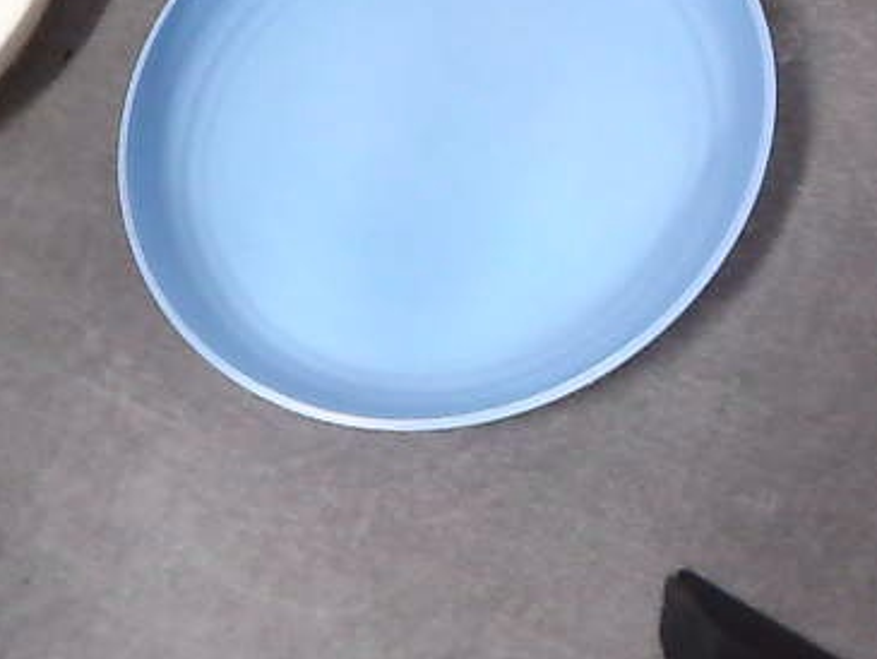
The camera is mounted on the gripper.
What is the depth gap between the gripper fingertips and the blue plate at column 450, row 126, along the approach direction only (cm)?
25.0 cm
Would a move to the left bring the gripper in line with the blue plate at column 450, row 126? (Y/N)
N
